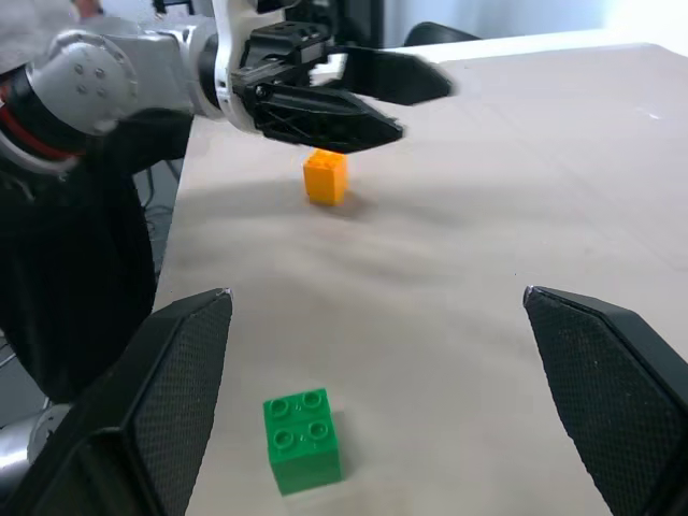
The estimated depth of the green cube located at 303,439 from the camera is 18.4 cm.
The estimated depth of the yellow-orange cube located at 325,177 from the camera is 36.4 cm.
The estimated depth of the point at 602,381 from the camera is 7.2 cm.
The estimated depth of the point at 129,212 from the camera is 83.9 cm.
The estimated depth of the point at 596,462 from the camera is 7.4 cm.
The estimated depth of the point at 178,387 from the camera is 7.0 cm.
